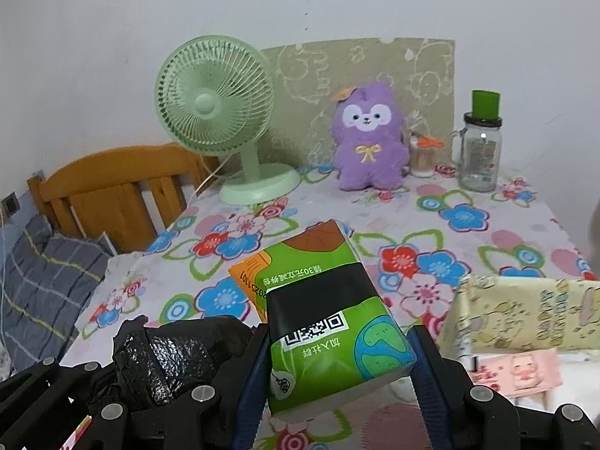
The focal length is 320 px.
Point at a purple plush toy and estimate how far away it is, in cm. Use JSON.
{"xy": [371, 154], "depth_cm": 54.6}
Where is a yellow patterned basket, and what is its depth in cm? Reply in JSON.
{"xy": [509, 314], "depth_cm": 22.8}
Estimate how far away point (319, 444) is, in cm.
22.2
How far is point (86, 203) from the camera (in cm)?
81.8
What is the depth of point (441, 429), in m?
0.072
